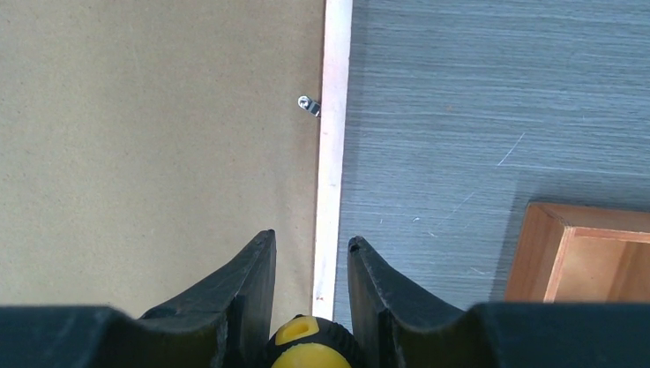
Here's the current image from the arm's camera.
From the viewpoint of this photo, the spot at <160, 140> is 10.2 in away.
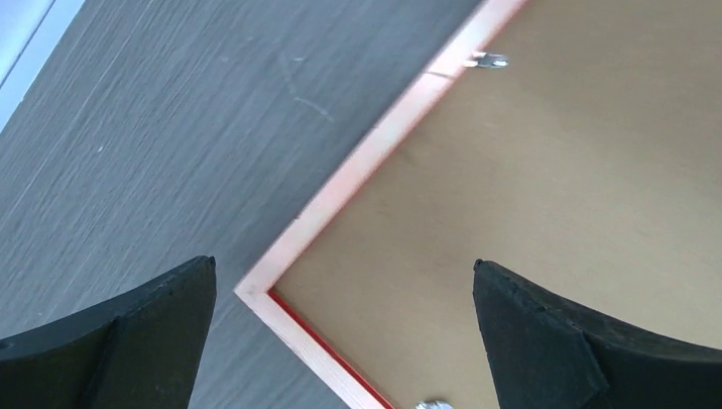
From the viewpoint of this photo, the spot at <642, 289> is 9.3 in away.
